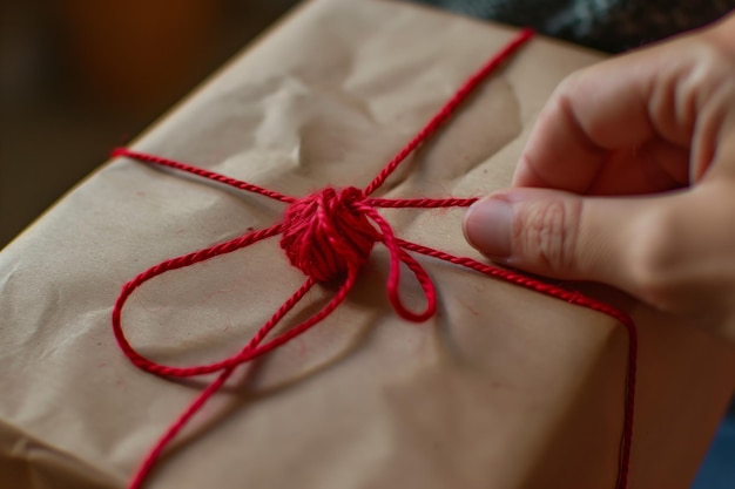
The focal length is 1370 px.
Any idea how wide the knotted red yarn at (328,233) is? Roughly is fine. Say it as you would aloud. -> three centimetres
